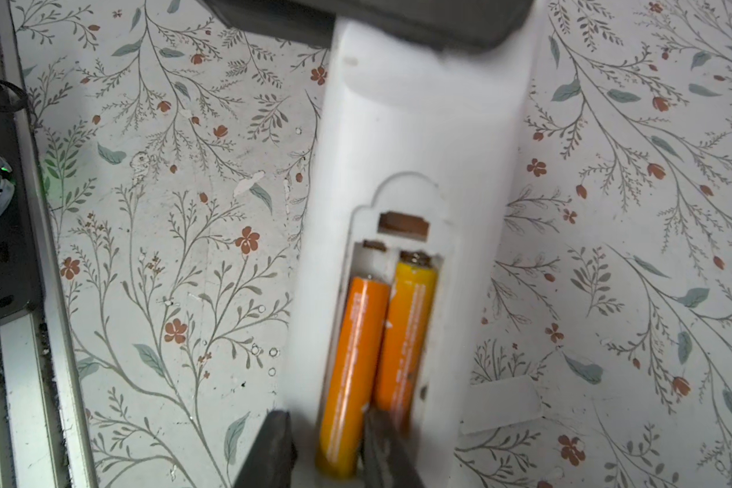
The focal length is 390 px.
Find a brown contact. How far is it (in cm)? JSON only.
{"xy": [404, 225], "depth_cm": 9.4}
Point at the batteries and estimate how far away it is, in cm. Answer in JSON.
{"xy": [349, 367], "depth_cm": 9.2}
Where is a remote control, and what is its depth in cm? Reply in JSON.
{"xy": [415, 126], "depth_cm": 8.9}
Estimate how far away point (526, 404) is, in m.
0.260
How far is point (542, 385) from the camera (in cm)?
26.6
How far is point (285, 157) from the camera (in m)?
0.329
